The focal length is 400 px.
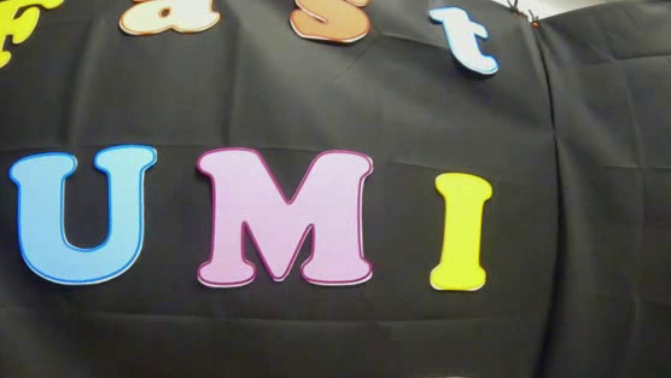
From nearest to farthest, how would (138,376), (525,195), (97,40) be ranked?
(138,376) → (97,40) → (525,195)

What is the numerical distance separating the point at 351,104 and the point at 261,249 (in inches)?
17.36

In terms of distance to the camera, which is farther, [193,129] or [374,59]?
[374,59]

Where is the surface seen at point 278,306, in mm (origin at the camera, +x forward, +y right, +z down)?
(767, -116, 272)

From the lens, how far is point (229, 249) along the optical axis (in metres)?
0.767

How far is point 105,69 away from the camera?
781 mm

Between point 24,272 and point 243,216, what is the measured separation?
0.503m

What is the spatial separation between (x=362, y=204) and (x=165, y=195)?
417 mm

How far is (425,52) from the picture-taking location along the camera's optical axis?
1.041 metres

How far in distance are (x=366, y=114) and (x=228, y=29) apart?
16.09 inches

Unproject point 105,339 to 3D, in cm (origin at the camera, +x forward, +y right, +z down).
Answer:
(65.2, -47.1, 33.2)

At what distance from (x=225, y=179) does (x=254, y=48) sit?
38.1 centimetres

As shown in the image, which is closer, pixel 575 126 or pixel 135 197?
pixel 135 197

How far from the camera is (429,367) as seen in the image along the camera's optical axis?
827 mm

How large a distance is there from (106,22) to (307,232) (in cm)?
79.8

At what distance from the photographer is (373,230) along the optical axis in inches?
33.97

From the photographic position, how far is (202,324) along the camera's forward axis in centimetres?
71.4

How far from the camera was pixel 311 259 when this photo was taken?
0.808 metres

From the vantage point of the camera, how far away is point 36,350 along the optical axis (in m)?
0.596

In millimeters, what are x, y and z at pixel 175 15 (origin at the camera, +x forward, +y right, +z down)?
(860, -365, -536)

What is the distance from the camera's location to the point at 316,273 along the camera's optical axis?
0.804m

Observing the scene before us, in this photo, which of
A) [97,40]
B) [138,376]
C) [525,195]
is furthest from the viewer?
[525,195]

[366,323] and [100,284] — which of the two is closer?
[100,284]
